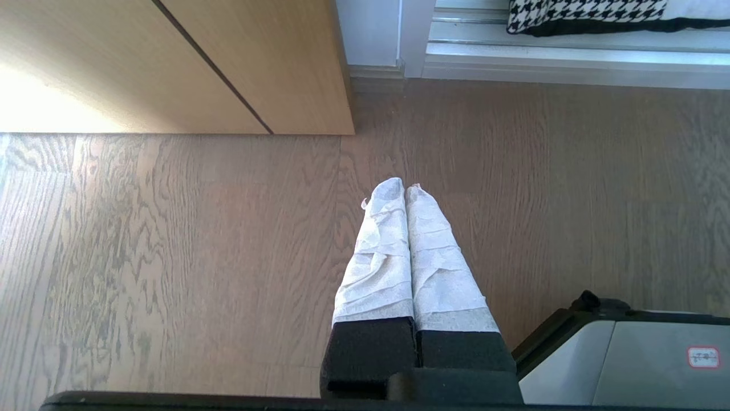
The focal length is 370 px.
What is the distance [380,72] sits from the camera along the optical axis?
0.675 metres

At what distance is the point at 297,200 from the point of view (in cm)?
70.9

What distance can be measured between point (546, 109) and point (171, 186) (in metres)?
0.742

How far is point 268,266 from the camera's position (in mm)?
696

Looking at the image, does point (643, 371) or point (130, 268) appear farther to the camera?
point (130, 268)

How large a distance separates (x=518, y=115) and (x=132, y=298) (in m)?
0.815

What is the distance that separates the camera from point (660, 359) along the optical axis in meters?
0.409

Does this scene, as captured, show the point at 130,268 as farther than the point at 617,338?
Yes

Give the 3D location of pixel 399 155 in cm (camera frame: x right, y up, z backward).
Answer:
(6.6, 10.6, -71.5)

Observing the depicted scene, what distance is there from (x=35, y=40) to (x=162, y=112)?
19.9cm

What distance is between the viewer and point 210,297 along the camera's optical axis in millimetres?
691

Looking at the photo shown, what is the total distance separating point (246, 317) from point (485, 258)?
45.6 centimetres

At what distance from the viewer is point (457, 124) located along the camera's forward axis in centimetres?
71.9

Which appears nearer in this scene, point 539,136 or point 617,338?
point 617,338

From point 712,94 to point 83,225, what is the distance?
48.86 inches

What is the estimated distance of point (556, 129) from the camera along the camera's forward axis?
71.2cm

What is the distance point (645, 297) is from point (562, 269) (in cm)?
15.6

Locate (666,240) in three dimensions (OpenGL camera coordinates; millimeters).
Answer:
(559, -54, -680)

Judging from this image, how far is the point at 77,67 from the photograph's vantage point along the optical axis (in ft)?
1.521

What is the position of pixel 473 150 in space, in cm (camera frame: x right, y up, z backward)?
(20.7, 11.5, -71.2)

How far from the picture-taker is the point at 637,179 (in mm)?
695
